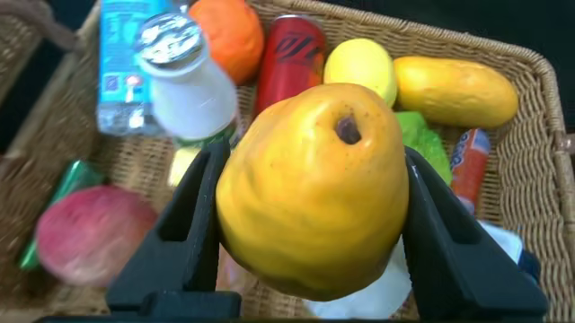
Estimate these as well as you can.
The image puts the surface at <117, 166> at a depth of 26.1 cm.
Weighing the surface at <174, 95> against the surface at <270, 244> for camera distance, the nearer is the surface at <270, 244>.
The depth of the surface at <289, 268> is 9.1 cm.
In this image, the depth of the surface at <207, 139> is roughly 17.7 cm.
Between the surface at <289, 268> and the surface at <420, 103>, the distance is 22.7 cm.
